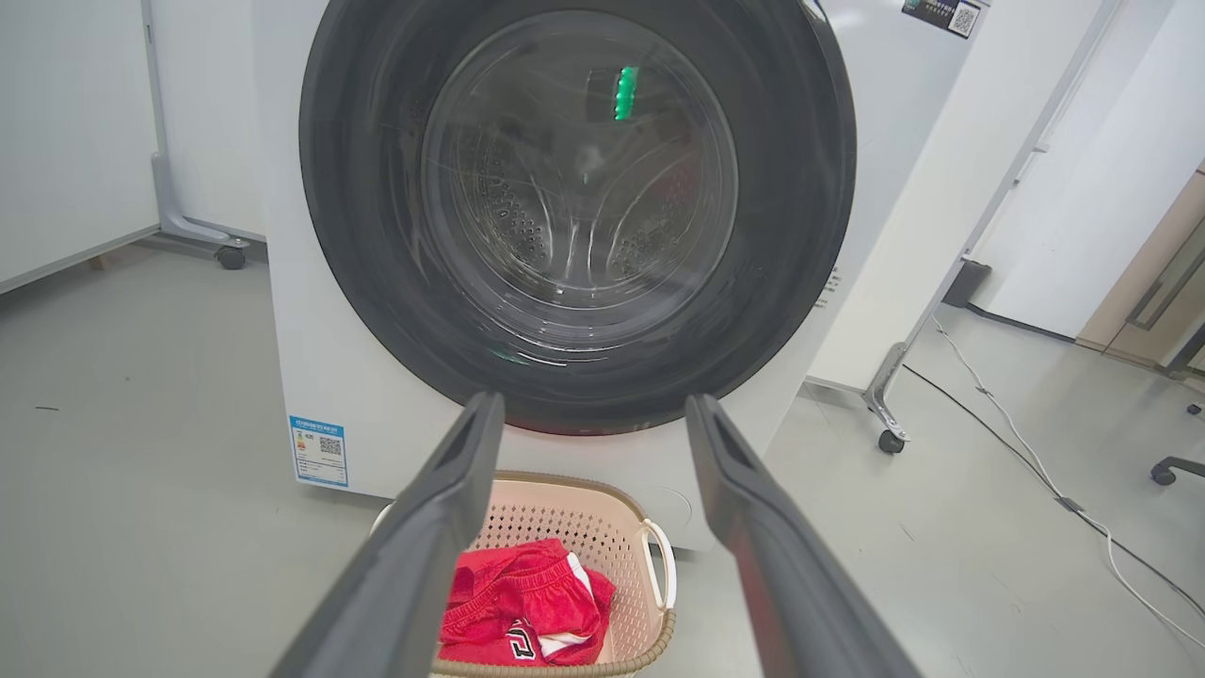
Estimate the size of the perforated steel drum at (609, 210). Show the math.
Physical span ~ 29.4 cm
Opposite edges: (463, 63), (692, 293)
Apparent span = sqrt((692 - 463)**2 + (293 - 63)**2) = 325 px
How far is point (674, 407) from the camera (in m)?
0.482
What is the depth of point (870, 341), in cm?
112.1
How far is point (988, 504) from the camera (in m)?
1.112
